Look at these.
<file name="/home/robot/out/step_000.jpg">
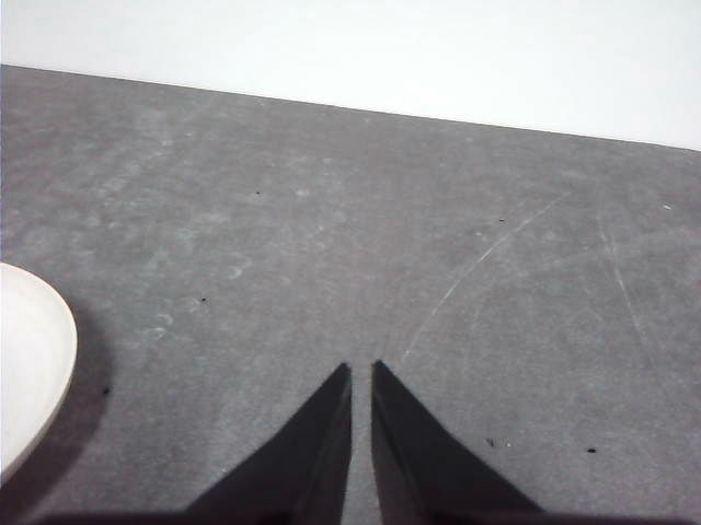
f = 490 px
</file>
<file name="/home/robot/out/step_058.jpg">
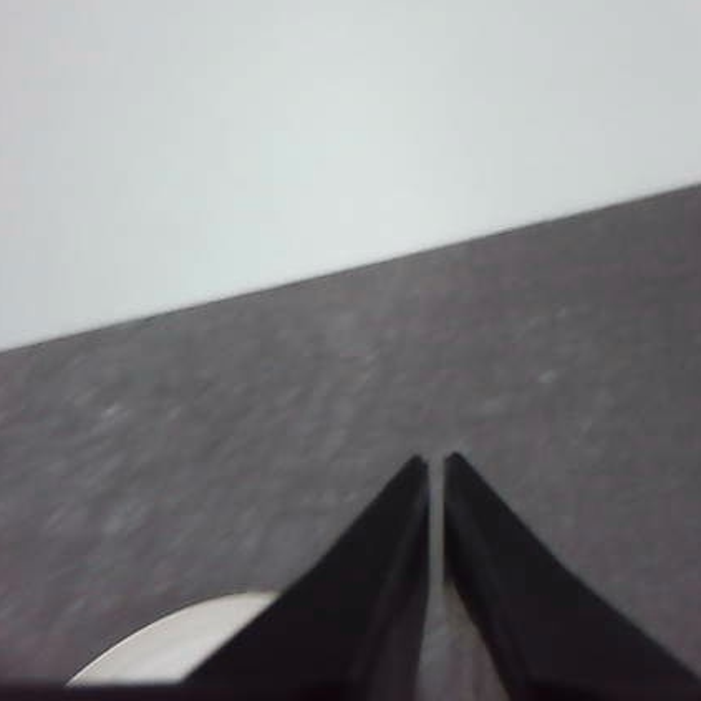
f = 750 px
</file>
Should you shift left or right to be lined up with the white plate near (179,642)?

Left.

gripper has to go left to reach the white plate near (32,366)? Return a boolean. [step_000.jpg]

True

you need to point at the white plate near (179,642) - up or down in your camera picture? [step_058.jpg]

Down.

